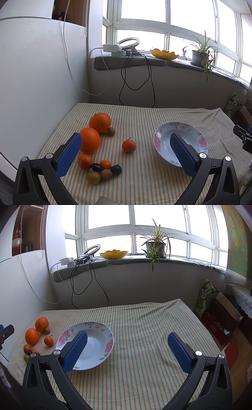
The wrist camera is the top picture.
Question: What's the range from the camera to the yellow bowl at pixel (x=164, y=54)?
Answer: 537 mm

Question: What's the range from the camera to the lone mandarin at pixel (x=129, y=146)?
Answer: 246 mm

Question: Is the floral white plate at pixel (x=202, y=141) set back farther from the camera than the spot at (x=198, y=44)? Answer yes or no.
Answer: no

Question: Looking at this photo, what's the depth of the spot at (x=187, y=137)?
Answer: 279 mm

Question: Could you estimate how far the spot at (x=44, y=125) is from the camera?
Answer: 253 mm

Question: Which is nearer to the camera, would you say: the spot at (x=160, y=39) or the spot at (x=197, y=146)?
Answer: the spot at (x=197, y=146)

